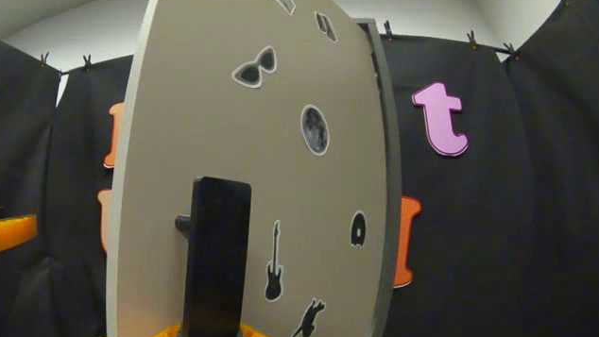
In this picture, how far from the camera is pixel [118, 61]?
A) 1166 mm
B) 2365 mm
A) 1166 mm
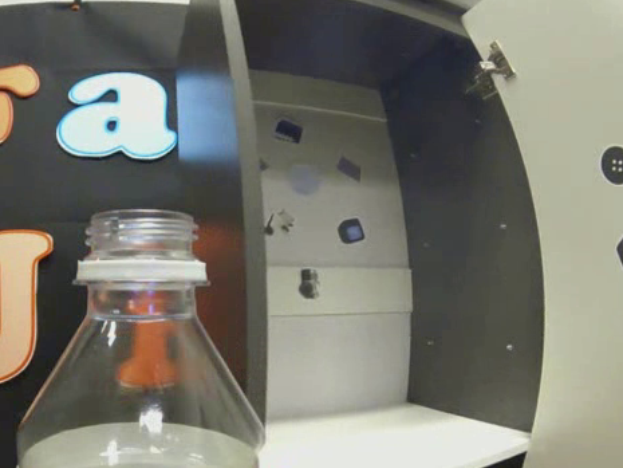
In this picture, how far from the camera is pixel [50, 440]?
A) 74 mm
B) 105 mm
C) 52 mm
A) 74 mm
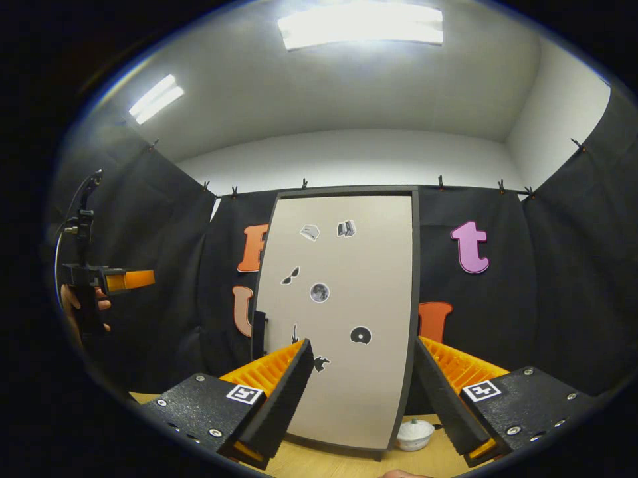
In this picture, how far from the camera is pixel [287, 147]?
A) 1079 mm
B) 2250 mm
B) 2250 mm
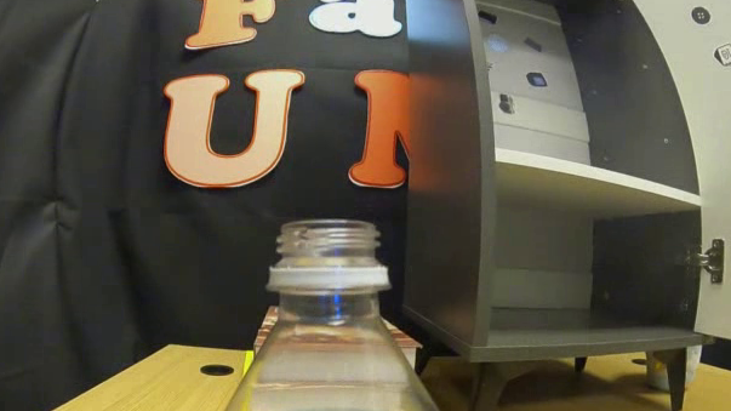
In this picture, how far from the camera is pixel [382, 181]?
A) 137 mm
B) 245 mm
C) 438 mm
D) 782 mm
D) 782 mm
